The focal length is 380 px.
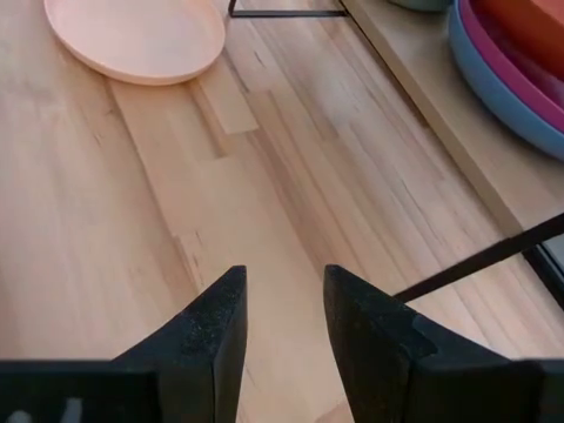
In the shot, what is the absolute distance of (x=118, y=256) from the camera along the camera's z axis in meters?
0.29

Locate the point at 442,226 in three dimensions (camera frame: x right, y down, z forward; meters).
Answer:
(0.181, 0.017, 0.446)

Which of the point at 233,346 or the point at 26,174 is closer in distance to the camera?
the point at 233,346

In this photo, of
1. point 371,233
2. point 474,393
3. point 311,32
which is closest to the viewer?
point 474,393

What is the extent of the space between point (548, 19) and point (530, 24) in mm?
10

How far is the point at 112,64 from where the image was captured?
377 mm

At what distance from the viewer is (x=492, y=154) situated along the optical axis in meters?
0.28

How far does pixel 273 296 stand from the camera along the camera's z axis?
325mm

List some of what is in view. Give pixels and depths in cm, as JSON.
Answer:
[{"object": "blue plate", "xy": [516, 106], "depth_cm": 26.8}]

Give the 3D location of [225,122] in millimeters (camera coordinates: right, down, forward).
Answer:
(-60, -93, 398)

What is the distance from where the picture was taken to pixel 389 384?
0.07 meters

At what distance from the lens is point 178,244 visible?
31.5 cm

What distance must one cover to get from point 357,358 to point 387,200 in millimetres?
365

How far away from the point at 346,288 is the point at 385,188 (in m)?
0.37

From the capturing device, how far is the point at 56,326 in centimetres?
25.3

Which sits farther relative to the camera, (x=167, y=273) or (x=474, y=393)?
(x=167, y=273)

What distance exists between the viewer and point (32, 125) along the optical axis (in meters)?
0.32

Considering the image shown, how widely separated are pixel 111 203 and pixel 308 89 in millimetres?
278
